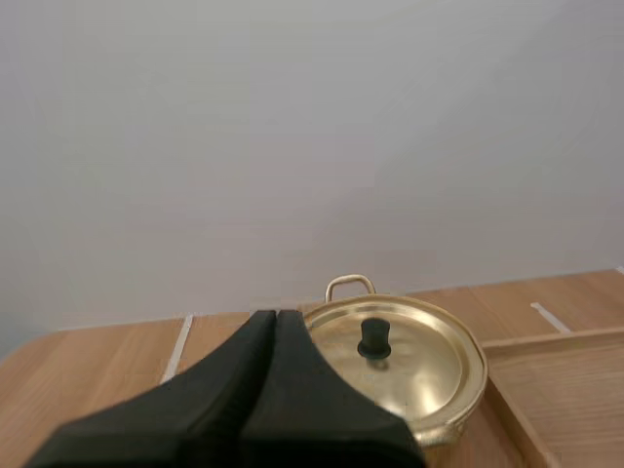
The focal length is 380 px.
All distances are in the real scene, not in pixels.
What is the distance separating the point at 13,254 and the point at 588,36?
723 millimetres

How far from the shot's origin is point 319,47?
1.314 feet

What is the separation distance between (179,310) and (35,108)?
28.6cm

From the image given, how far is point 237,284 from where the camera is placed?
1.653ft

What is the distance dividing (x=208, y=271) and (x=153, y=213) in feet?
0.327

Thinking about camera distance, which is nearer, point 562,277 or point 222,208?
point 222,208

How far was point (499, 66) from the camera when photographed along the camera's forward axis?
0.424 meters

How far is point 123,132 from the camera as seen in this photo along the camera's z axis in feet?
1.369

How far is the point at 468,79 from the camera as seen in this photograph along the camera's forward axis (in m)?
0.427

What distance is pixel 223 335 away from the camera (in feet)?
1.543

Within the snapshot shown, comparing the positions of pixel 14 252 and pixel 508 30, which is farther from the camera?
pixel 14 252

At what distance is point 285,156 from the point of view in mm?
444

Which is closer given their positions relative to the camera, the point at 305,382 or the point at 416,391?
the point at 305,382

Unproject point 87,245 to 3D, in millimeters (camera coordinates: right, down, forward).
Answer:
(-287, 15, 466)

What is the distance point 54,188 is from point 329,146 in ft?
1.059

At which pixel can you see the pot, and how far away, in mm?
[444, 410], 252 mm

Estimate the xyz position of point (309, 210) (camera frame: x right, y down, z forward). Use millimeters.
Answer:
(-12, -29, 473)

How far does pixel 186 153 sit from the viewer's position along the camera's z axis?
433mm
